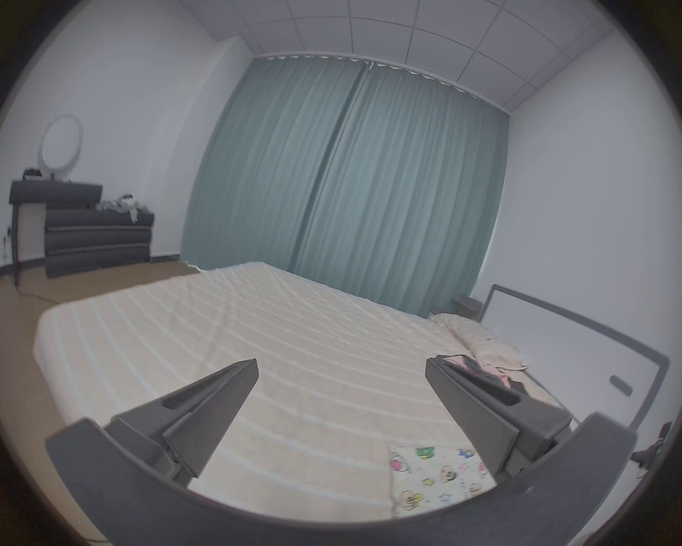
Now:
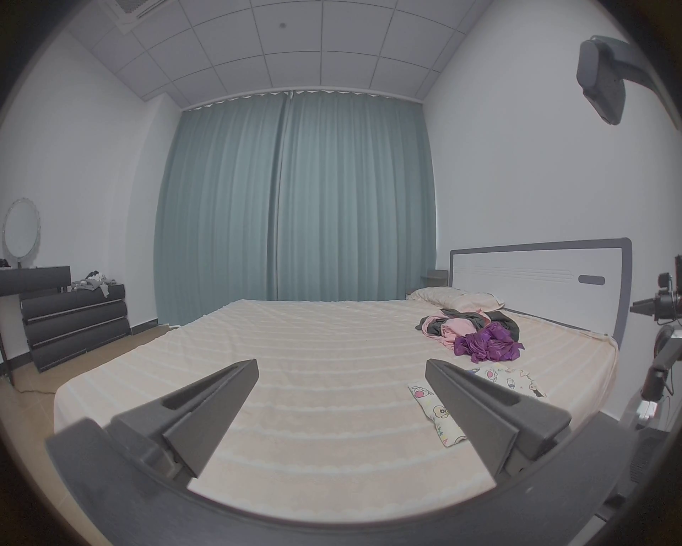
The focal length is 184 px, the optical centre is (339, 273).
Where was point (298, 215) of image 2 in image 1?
[345, 193]
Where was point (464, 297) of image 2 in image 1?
[489, 344]
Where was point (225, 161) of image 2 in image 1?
[285, 118]
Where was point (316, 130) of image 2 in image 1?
[389, 109]
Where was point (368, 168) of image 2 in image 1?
[434, 165]
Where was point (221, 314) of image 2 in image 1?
[233, 273]
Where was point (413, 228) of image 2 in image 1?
[462, 245]
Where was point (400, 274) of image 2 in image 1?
[431, 288]
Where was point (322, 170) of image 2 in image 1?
[384, 152]
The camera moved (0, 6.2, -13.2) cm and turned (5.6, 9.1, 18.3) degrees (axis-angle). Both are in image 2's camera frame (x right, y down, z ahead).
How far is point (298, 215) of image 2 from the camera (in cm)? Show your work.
In image 1: (345, 193)
Lens distortion: small
Corrected for the turn = (345, 193) rotated by (-5.6, -9.1, -18.3) degrees = (294, 219)
Shift in x = 294 - 298 = -4 px, too small to triangulate
Estimated depth: about 174.8 cm
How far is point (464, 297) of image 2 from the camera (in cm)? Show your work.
In image 1: (489, 344)
Lens distortion: too large to triangulate
Estimated depth: about 107.5 cm
